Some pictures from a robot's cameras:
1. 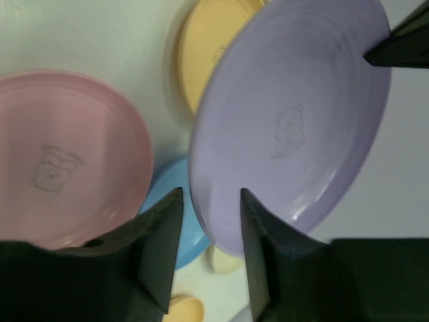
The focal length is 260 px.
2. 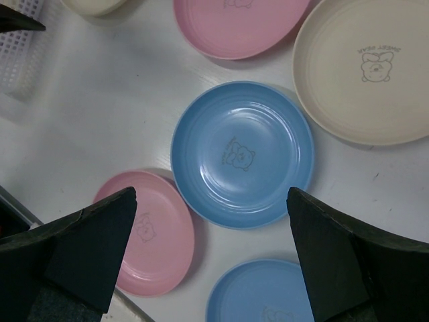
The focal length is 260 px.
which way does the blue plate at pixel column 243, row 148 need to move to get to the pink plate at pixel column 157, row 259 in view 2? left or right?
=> left
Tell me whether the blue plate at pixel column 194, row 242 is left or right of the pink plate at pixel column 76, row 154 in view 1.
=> right
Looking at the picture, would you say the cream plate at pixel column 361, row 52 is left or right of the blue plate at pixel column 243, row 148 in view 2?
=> right
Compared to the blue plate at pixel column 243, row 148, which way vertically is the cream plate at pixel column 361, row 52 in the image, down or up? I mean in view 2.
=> up
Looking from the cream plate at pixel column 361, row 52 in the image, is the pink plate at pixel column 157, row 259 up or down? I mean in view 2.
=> down
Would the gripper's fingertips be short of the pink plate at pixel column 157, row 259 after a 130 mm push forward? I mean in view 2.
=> Nope.
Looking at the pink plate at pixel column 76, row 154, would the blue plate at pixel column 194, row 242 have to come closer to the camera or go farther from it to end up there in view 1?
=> closer
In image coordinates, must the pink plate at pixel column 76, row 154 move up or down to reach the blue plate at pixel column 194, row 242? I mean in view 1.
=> down
